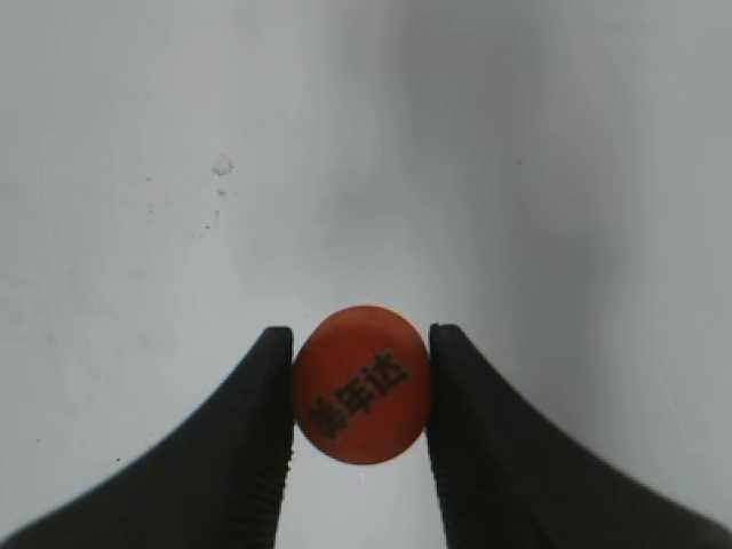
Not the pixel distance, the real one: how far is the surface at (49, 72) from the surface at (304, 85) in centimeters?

9.5 cm

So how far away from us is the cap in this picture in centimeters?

10.9 cm

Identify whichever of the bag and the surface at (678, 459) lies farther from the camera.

Bag not found

